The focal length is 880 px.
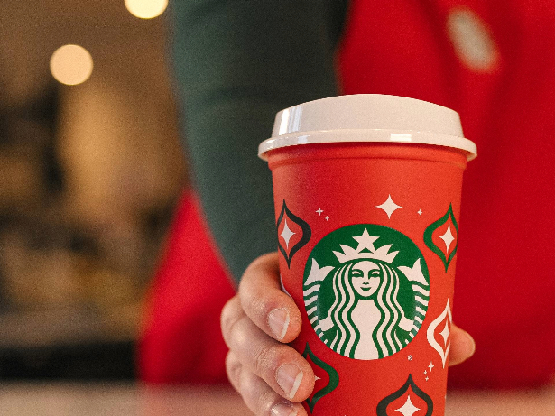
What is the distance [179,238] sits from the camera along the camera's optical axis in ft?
3.23

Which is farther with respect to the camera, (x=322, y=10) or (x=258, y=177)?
(x=322, y=10)

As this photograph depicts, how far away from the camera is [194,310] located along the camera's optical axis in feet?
2.94

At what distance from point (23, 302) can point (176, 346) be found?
2937 mm

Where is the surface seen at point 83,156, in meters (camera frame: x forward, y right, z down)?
(6.04, -1.28, -0.34)

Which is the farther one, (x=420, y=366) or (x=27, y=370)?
(x=27, y=370)

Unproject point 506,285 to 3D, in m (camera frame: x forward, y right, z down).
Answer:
(0.91, 0.24, 0.08)

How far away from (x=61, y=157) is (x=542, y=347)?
4.17m

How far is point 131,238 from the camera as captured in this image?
619 centimetres

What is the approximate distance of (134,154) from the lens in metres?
7.03

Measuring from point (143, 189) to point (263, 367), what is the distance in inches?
263

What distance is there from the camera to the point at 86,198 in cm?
595

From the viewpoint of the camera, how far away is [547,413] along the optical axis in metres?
0.75

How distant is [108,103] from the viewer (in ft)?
21.7

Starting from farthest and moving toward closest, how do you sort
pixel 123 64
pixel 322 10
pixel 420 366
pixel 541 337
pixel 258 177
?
pixel 123 64
pixel 541 337
pixel 322 10
pixel 258 177
pixel 420 366

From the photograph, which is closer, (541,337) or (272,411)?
(272,411)

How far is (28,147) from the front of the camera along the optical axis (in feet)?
14.8

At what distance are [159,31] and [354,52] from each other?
5.48 metres

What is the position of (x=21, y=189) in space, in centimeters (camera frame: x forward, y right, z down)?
(460, -128, -9)

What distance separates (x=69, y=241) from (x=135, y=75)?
8.13 ft

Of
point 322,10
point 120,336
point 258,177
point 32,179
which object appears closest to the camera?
point 258,177

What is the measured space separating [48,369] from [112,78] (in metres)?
4.40

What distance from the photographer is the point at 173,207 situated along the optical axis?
23.0 ft
